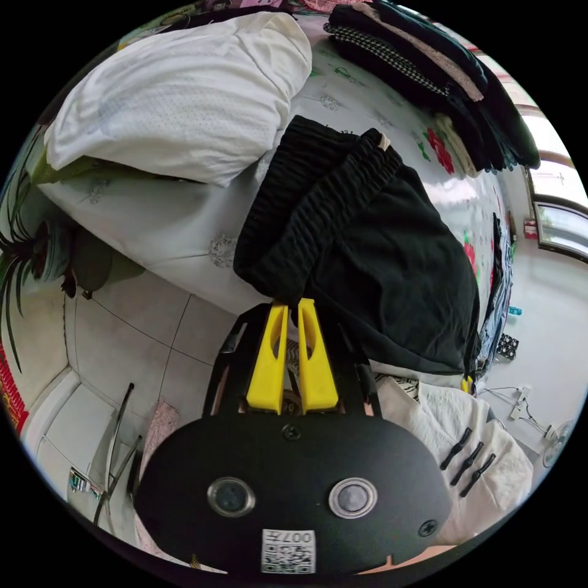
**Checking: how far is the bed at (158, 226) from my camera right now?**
0.157 m

